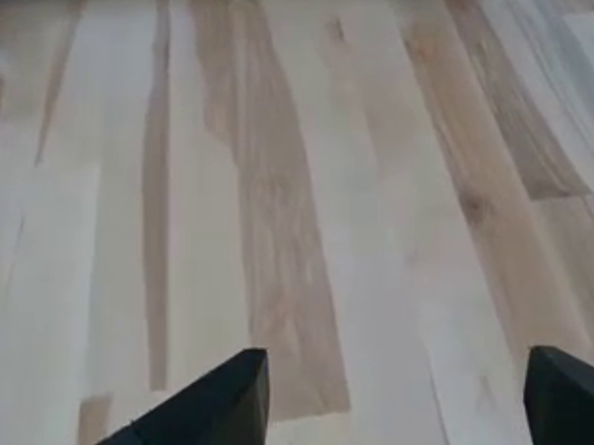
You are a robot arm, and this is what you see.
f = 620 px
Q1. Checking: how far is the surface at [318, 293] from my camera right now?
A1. 34.5 cm

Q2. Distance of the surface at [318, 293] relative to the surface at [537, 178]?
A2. 16.2 cm

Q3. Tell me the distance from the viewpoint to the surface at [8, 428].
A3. 30.8 cm

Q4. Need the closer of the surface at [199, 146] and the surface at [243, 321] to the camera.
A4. the surface at [243, 321]

